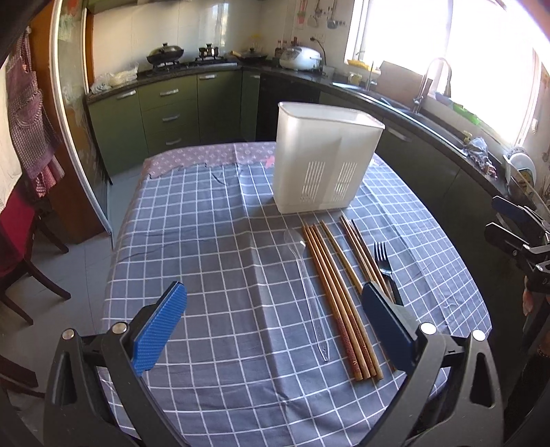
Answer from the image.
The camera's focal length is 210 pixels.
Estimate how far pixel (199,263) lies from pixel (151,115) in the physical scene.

About 155.1 cm apart.

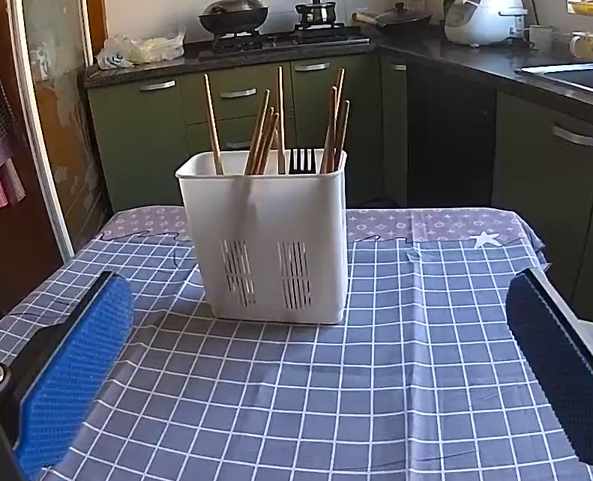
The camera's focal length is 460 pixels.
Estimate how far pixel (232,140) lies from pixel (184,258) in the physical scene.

About 142.0 cm apart.

